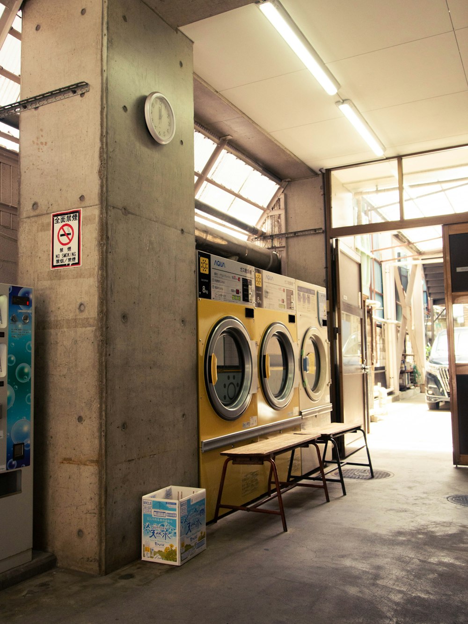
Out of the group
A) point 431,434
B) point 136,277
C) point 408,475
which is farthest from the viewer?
point 431,434

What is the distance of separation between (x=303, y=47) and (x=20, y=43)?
2.05 meters

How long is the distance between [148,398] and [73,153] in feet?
5.06

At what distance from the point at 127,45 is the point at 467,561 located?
3.67m

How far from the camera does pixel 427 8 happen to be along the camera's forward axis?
3656mm

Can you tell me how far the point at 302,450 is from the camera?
18.0 feet

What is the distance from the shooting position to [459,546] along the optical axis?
10.8ft

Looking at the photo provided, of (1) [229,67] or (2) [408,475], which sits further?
(2) [408,475]

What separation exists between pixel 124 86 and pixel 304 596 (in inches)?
119

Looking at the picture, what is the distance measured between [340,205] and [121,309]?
440cm

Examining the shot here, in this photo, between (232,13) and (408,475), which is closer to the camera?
(232,13)

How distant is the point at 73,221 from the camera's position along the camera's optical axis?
10.3 feet

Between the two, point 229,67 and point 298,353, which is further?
point 298,353

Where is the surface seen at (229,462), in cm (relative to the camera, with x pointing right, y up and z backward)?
(-3, -115, -405)

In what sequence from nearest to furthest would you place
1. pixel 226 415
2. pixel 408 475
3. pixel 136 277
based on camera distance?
pixel 136 277 < pixel 226 415 < pixel 408 475

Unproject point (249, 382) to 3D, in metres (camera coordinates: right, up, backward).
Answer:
(0.13, -0.58, -4.36)

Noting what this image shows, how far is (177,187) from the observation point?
3.69 metres

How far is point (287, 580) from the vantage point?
2793mm

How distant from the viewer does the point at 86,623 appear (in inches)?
92.5

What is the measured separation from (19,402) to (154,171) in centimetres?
166

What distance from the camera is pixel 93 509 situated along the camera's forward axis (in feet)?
9.56

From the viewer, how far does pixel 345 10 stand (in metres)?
3.66

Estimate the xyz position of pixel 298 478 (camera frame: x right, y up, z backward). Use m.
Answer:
(0.57, -1.46, -4.68)
